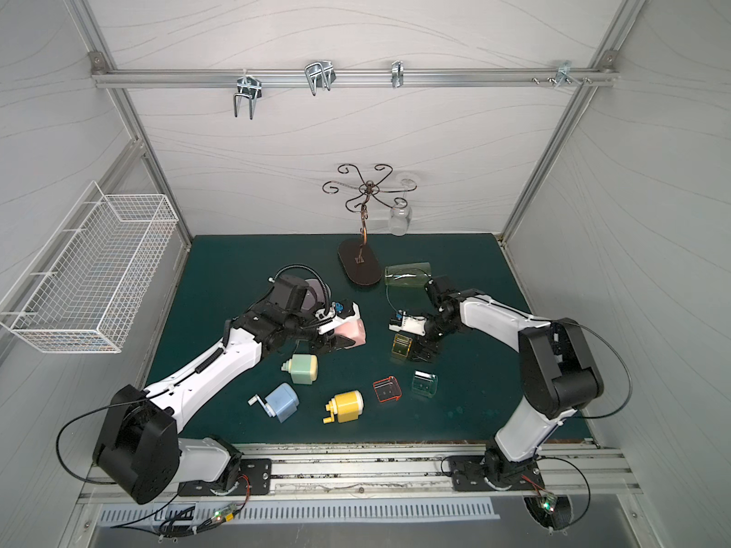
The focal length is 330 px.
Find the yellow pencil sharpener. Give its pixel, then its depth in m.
(344, 406), 0.774 m
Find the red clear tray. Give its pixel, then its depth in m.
(388, 389), 0.879 m
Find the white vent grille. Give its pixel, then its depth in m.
(260, 513), 0.712 m
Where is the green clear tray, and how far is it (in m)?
(424, 382), 0.892 m
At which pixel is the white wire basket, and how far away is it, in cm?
(88, 286), 69.9 cm
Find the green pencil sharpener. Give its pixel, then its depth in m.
(303, 368), 0.840 m
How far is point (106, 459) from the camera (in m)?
0.428
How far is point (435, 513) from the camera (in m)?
0.712
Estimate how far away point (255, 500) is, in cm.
72.4
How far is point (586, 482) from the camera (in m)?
0.680
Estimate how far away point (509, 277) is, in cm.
114.5
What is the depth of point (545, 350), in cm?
49.5
